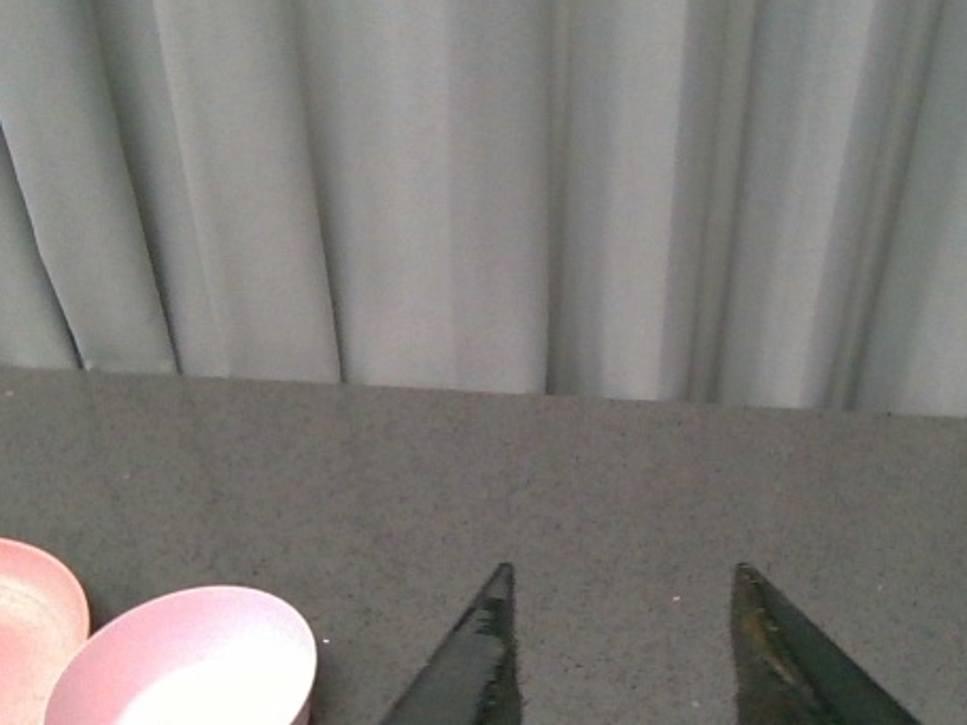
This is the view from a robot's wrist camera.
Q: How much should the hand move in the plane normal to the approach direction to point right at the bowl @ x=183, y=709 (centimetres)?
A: You'd move 18.9 cm left and 28.4 cm down.
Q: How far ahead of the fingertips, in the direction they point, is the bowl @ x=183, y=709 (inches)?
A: Close to 8.4 in.
